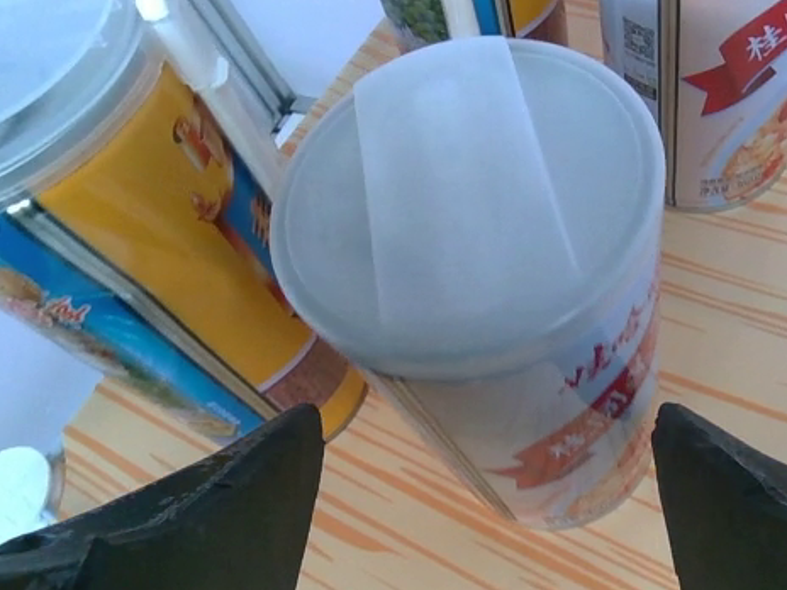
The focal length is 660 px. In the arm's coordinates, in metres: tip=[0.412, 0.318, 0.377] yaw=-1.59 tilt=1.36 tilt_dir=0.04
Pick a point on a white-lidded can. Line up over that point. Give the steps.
White-lidded can: at (528, 380)
Going straight down, the gripper lands at: (485, 417)
Error right in the picture ~ 0.018 m
Error up in the picture ~ -0.012 m (measured parallel to the ground, though from here the point appears above the landing spot)
Picture right, in the arm's axes = (cos(yaw), sin(yaw)) = (cos(-1.59), sin(-1.59)) = (-0.019, -1.000)
Picture up, in the arm's axes = (-sin(yaw), cos(yaw)) = (1.000, -0.019)
Move = error right * picture right + error up * picture up = 0.018 * (-0.019, -1.000) + (-0.012) * (1.000, -0.019) = (-0.012, -0.018) m
Goal = tip + move = (0.412, 0.318) + (-0.012, -0.018) = (0.400, 0.300) m
Distance to move = sqrt((-0.012)**2 + (-0.018)**2) = 0.022 m
Lined up already (within 0.02 m)? 0.022 >= 0.02, so no
